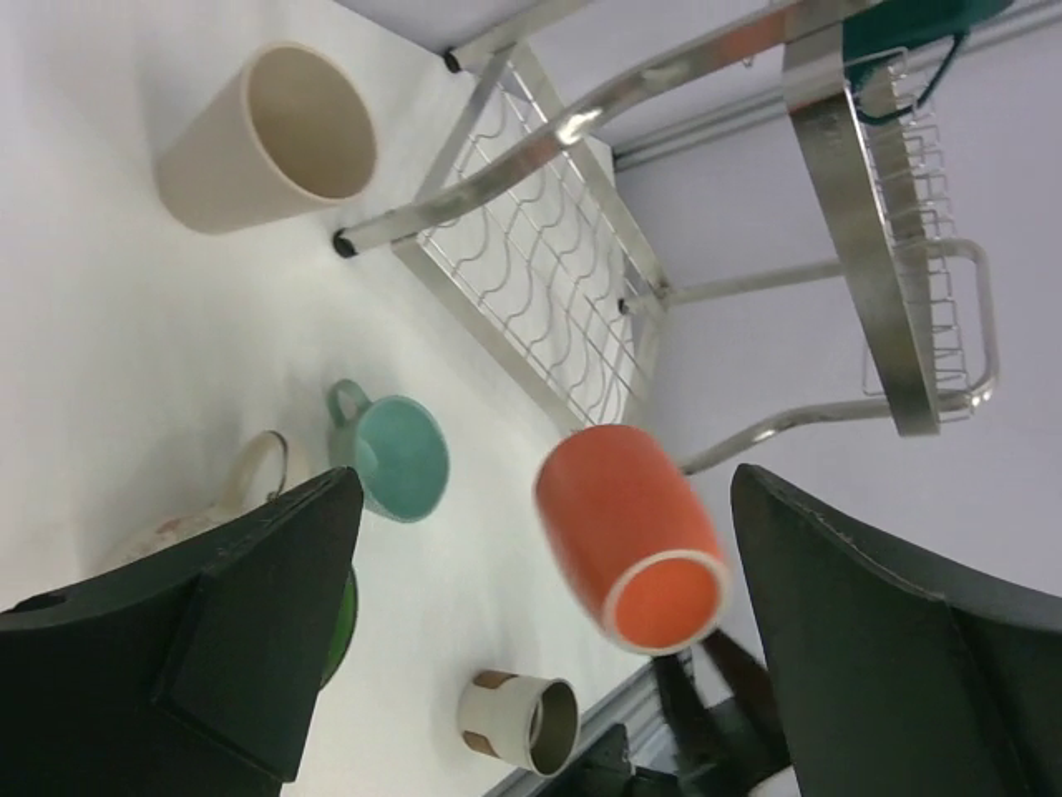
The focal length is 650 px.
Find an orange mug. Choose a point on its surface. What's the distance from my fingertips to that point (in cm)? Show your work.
Where the fingertips would meet: at (543, 483), depth ≈ 14.9 cm
Orange mug: at (628, 527), depth ≈ 28.4 cm
Ahead = object depth - fingertip depth = 28.4 - 14.9 = 13.5 cm
Right of the fingertips ≈ 3.8 cm
Down from the fingertips ≈ 3.7 cm
Straight-line distance = √(ahead² + right² + down²) = √(13.5² + 3.8² + 3.7²) = 14.5 cm
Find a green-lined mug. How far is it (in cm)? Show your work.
Position in the image: (392, 440)
Opposite edges: (331, 438), (449, 473)
Span in pixels = √((449 - 331)² + (473 - 438)²) = 123 px
Actual span ≈ 9.3 cm
Distance = focal length · actual span / span in pixels = 650 · 9.3 / 123 = 49.1 cm
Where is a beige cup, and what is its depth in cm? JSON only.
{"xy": [296, 103], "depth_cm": 38.8}
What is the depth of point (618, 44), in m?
0.67
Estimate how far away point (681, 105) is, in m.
0.84
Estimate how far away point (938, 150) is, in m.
0.73
